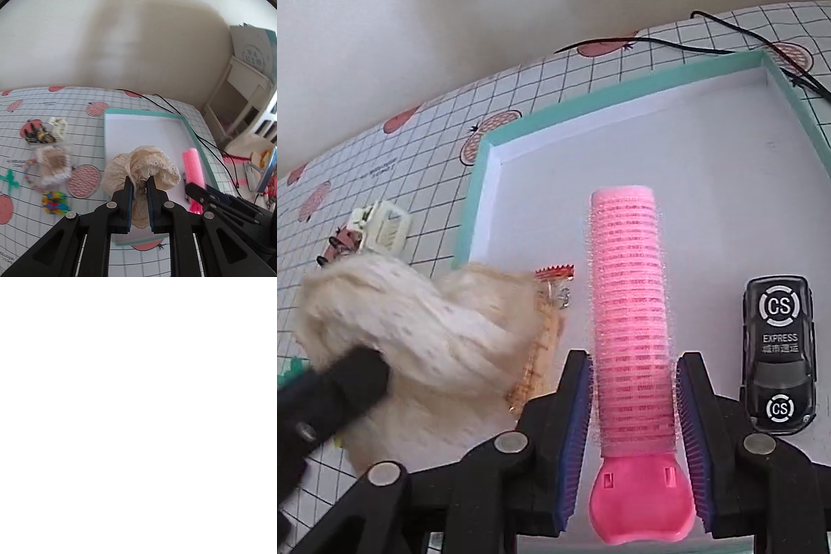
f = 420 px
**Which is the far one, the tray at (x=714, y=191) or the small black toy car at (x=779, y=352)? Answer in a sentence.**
As for the tray at (x=714, y=191) and the small black toy car at (x=779, y=352), the farther away is the tray.

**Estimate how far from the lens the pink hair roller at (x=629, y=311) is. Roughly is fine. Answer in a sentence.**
The pink hair roller at (x=629, y=311) lies at roughly 0.12 metres from the camera.

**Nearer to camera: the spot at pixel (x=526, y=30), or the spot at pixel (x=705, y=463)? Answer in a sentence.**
The spot at pixel (x=526, y=30) and the spot at pixel (x=705, y=463) differ in depth, and the closer of them is the spot at pixel (x=705, y=463).

